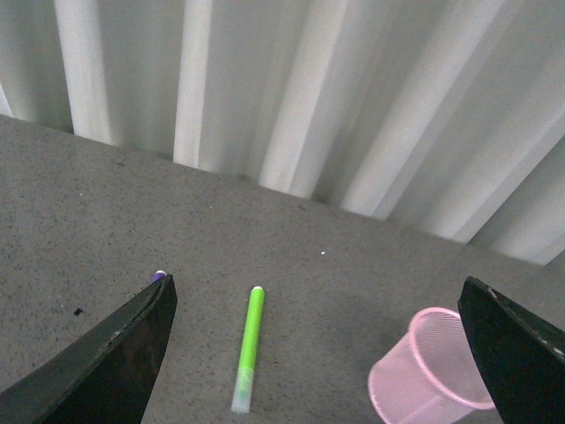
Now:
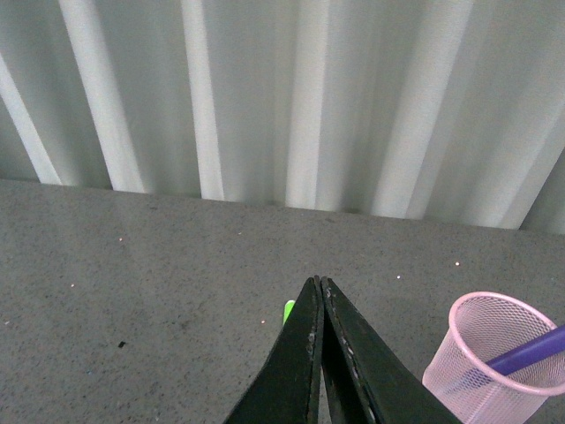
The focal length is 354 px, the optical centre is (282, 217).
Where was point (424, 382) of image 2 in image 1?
[370, 378]
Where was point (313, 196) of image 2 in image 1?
[290, 181]
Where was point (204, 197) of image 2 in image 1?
[176, 161]
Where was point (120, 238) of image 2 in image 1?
[81, 193]
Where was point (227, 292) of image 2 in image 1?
[193, 269]
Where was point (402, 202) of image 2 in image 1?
[372, 201]
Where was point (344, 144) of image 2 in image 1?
[330, 135]
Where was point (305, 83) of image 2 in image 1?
[306, 67]
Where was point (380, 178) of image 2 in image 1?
[357, 175]
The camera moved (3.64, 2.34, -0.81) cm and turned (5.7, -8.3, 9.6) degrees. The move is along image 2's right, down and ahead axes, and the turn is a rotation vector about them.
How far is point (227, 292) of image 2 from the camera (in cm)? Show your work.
Match in image 1: (193, 269)
Lens distortion: small
With the camera's turn undone = (193, 269) rotated by (-5.7, 8.3, -9.6) degrees = (257, 314)
Disparity in x = 257 - 227 = 30 px
Pixels from centre = 257 - 282 = -25 px
Depth = (focal length * move right - pixels from centre * move ahead) / disparity = (354 * 3.64 - (-25) * (-0.81)) / 30 = (1288.56 - 20.25) / 30 = 1268.31 / 30 = 42.3 cm
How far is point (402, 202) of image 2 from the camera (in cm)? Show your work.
Match in image 1: (372, 201)
Lens distortion: small
With the camera's turn undone = (372, 201) rotated by (-5.7, 8.3, -9.6) degrees = (427, 216)
Disparity in x = 427 - 402 = 25 px
Pixels from centre = 427 - 282 = 145 px
Depth = (focal length * move right - pixels from centre * move ahead) / disparity = (354 * 3.64 - 145 * (-0.81)) / 25 = (1288.56 - (-117.45)) / 25 = 1406.01 / 25 = 56.2 cm
